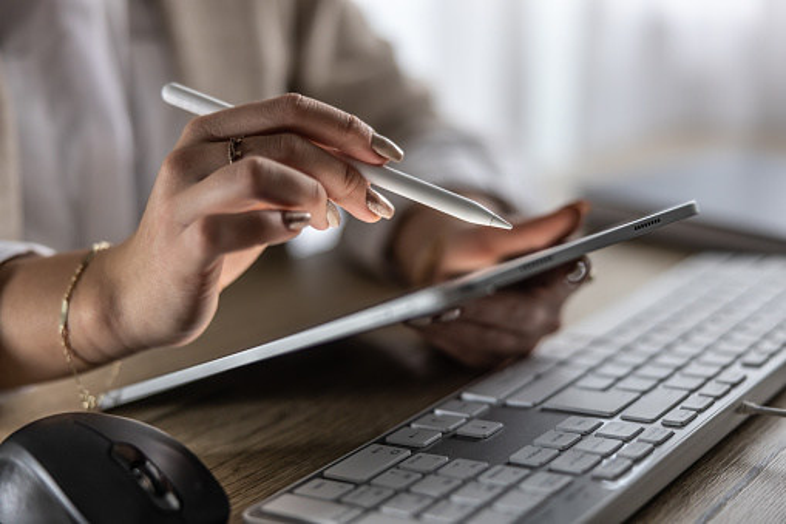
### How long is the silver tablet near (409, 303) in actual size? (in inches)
Maybe 8.3 inches.

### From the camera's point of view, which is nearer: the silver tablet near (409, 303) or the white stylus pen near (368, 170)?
I'd say the silver tablet.

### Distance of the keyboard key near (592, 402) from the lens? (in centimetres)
I'd say 48.9 centimetres.

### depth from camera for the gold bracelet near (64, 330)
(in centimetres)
The camera is 53.4 centimetres from the gold bracelet near (64, 330).

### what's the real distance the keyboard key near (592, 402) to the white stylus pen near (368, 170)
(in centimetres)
It's about 12.1 centimetres.

